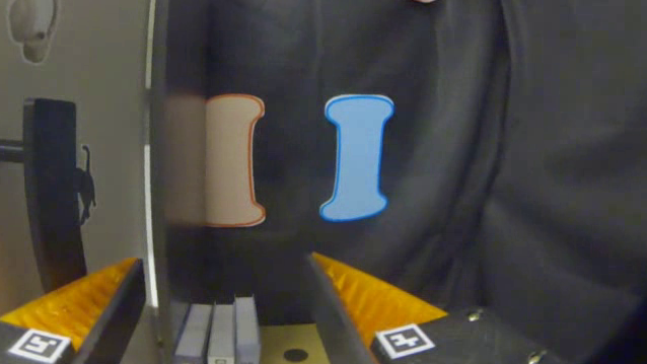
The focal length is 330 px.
The 3D distance between pixel (406, 308) and pixel (400, 170) comes to 64 cm.
The straight-line distance between pixel (199, 23) and pixel (469, 21) is 66 cm.
Pixel (355, 141) is at a depth of 69 cm.
Comparing pixel (199, 23) with pixel (406, 308), the object at greater depth is pixel (199, 23).
The distance between the lens and pixel (296, 341) is 76 cm.
The estimated distance from pixel (355, 141) to pixel (296, 341) is 58 cm.
